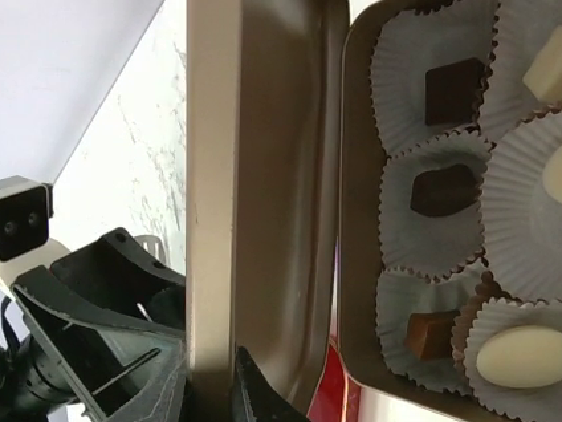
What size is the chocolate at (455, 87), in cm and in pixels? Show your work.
Physical size ≈ 2.9 cm
Opposite edges: (455, 63), (455, 125)
Apparent size = 125 − 63 = 62 px
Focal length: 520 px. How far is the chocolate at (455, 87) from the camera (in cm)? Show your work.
Depth = focal length × physical size ÷ apparent size = 520 × 2.9 ÷ 62 = 24.3 cm
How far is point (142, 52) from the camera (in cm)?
59.4
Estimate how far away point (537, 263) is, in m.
0.218
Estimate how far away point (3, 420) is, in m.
0.366
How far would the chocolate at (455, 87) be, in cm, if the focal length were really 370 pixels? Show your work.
Depth = focal length × physical size ÷ apparent size = 370 × 2.9 ÷ 62 = 17.3 cm
